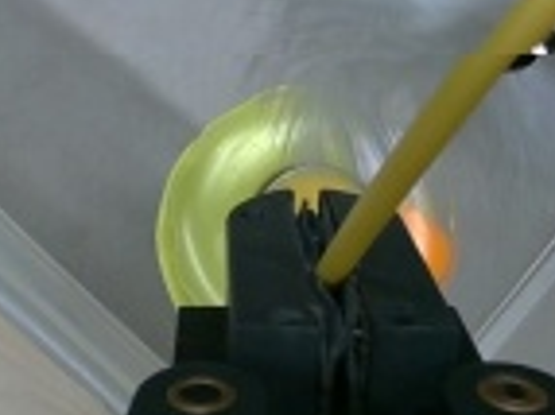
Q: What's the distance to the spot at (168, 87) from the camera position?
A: About 41 centimeters
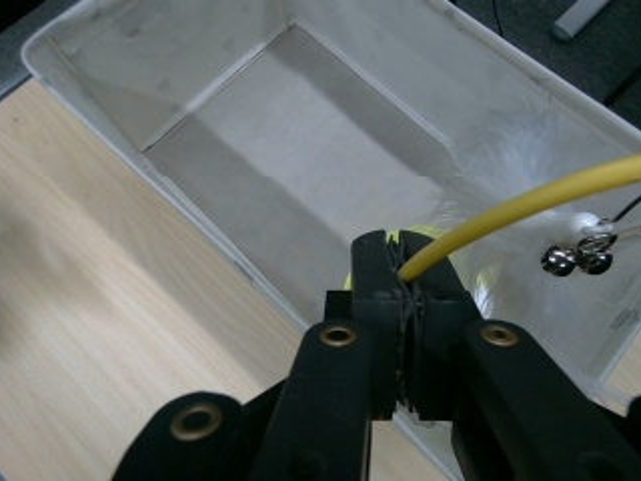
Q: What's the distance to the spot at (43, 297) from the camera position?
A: About 50 centimeters
